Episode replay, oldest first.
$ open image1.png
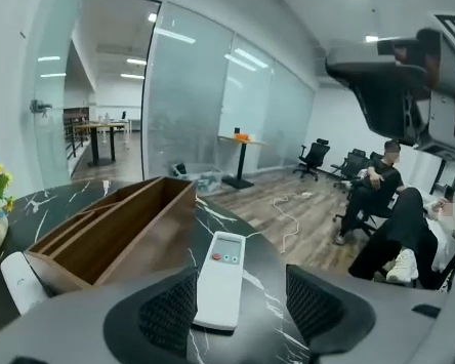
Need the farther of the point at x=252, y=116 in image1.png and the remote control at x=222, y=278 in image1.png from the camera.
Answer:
point at x=252, y=116 in image1.png
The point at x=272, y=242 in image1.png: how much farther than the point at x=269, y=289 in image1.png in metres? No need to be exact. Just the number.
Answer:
1.1
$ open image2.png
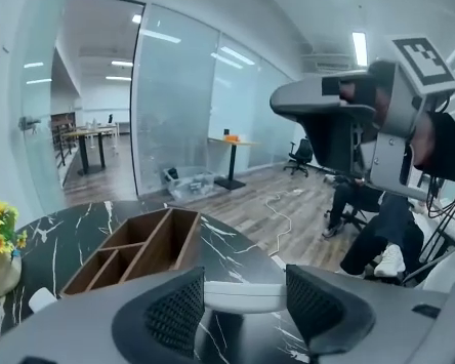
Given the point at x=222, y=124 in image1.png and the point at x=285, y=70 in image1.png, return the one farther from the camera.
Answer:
point at x=285, y=70 in image1.png
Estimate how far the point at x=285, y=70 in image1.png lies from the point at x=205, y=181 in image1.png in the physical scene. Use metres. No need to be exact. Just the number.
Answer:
2.9
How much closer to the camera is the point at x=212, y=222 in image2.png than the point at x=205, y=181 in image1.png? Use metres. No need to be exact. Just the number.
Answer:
1.6
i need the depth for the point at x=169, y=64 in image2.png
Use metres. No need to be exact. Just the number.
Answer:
1.6
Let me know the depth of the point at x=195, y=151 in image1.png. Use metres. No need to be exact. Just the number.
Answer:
2.3
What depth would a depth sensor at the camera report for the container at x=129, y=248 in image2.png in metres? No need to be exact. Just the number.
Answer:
0.2
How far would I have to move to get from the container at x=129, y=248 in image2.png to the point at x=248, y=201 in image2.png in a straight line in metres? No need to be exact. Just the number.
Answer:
2.0
